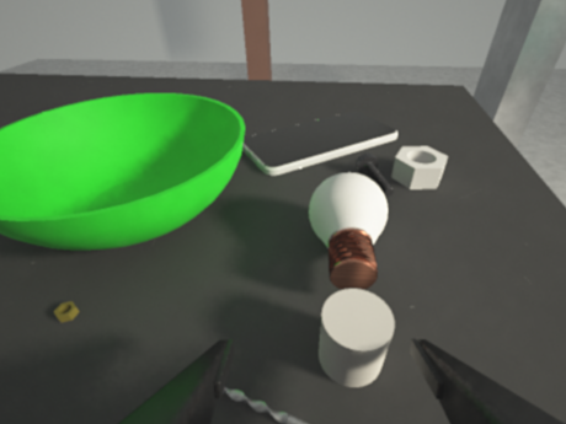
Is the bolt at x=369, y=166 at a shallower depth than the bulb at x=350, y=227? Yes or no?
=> No.
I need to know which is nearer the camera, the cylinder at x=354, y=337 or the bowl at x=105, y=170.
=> cylinder
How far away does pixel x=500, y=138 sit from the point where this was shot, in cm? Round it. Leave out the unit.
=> 35
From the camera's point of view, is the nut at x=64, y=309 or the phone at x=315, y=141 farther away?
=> phone
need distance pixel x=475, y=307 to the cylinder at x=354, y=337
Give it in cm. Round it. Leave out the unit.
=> 9
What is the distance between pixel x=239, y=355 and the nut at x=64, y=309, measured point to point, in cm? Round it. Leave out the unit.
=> 11
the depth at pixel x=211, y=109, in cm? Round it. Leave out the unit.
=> 29
